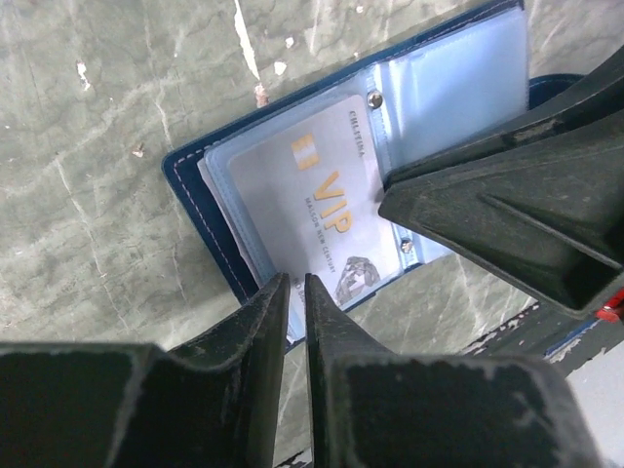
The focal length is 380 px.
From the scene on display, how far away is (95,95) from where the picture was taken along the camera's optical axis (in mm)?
108

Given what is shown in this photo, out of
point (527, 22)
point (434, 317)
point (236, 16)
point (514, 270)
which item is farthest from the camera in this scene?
point (434, 317)

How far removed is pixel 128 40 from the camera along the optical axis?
0.351ft

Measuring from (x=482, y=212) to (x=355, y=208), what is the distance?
4.7 cm

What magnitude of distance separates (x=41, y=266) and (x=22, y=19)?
0.070 m

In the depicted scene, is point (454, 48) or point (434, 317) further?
point (434, 317)

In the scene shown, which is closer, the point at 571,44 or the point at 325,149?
the point at 325,149

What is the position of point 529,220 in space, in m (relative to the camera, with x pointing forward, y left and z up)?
(0.129, -0.074, 0.005)

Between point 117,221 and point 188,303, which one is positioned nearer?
point 117,221

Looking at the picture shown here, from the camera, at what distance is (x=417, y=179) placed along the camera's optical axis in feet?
0.458

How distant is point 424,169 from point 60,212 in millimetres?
128

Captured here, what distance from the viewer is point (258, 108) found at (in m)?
0.130

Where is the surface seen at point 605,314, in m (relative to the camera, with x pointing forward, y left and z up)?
(0.133, -0.104, -0.027)

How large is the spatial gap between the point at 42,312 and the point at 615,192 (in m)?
0.190

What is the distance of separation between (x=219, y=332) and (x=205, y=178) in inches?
2.11

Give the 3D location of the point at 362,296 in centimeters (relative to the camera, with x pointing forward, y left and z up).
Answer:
(17.7, -2.4, -2.8)

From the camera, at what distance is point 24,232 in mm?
114

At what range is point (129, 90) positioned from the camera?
0.366 feet

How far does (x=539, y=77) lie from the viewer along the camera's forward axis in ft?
0.599

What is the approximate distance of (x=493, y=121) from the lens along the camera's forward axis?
6.47 inches

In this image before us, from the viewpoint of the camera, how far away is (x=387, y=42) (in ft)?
0.466

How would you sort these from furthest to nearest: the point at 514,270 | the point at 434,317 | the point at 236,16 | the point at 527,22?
the point at 434,317 > the point at 527,22 > the point at 514,270 > the point at 236,16

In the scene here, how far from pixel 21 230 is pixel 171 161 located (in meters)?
0.048
